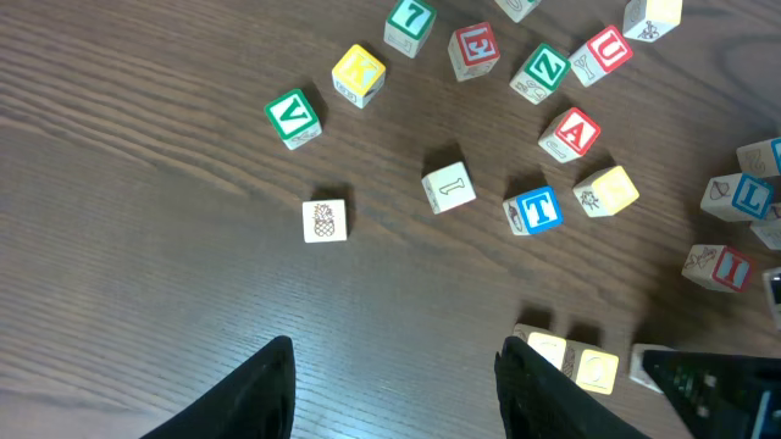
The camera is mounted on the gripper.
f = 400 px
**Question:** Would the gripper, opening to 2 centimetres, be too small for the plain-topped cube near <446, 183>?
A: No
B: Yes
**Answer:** B

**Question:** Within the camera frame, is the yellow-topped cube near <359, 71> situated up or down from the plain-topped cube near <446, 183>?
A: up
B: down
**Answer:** A

